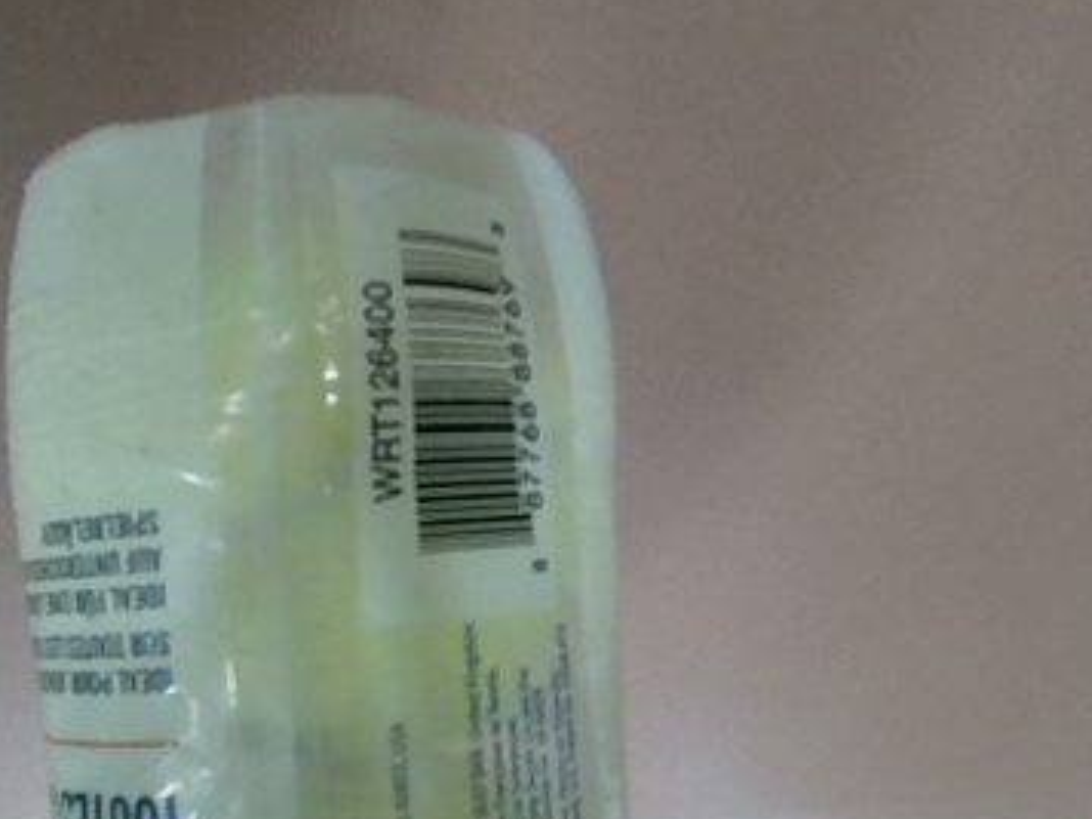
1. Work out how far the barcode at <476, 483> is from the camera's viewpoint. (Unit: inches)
4.8 inches.
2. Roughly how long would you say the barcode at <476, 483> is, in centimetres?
3.2 centimetres.
